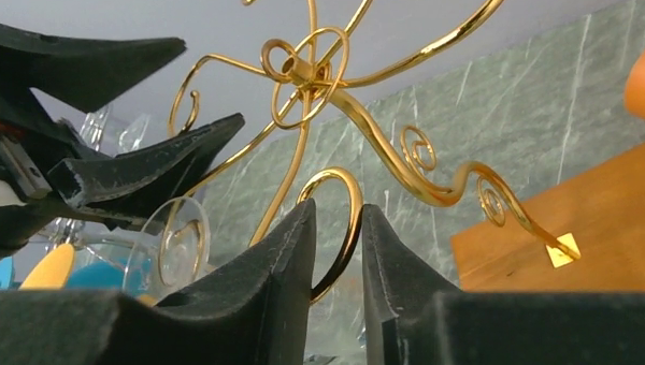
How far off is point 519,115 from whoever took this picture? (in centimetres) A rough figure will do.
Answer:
I'd say 51 cm.
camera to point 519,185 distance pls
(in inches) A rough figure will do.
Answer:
That's 19 in.
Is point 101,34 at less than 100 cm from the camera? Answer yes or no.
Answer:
Yes
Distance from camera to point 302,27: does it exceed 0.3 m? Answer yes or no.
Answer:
Yes
